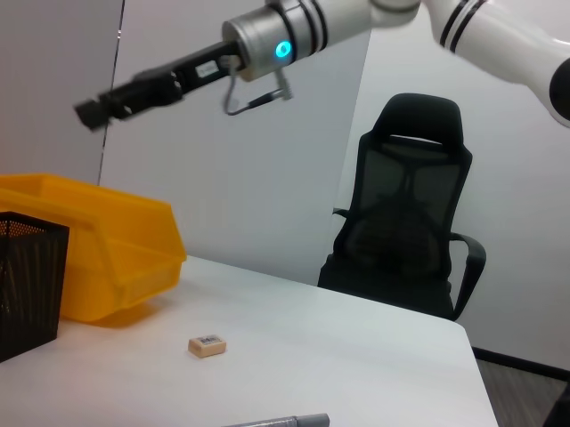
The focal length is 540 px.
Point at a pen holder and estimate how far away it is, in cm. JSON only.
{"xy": [32, 244], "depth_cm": 45.7}
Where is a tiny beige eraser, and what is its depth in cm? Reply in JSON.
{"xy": [207, 346], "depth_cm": 52.9}
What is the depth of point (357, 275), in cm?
217.7
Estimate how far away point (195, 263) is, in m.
0.86
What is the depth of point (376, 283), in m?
2.11
